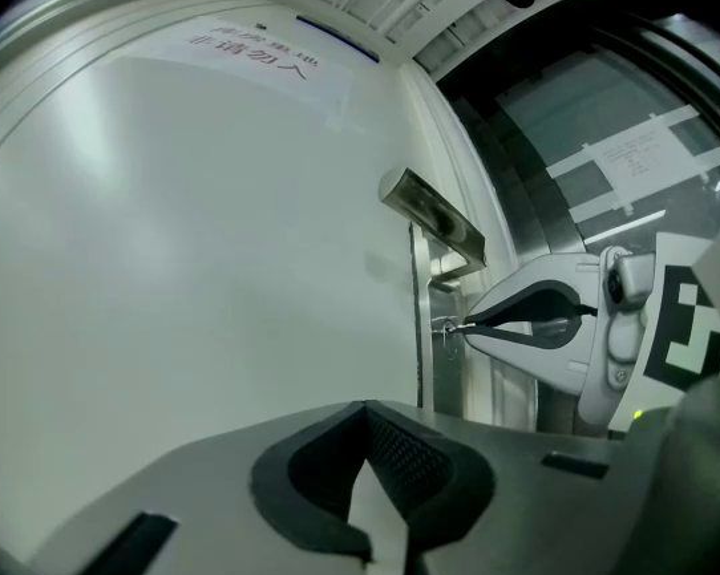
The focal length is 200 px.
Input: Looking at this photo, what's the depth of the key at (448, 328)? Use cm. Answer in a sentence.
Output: Along the camera's viewing axis, the key at (448, 328) is 18 centimetres out.
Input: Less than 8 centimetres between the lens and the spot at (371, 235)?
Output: No
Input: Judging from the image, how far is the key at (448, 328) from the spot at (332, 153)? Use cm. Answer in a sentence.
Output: distance from the key at (448, 328) to the spot at (332, 153) is roughly 21 centimetres
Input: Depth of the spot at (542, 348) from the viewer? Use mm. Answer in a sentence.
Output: From the viewpoint of this photo, the spot at (542, 348) is 102 millimetres away.
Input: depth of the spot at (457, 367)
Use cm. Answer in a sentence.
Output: From the viewpoint of this photo, the spot at (457, 367) is 18 centimetres away.
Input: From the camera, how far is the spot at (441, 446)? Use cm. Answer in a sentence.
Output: The estimated depth of the spot at (441, 446) from the camera is 5 centimetres.
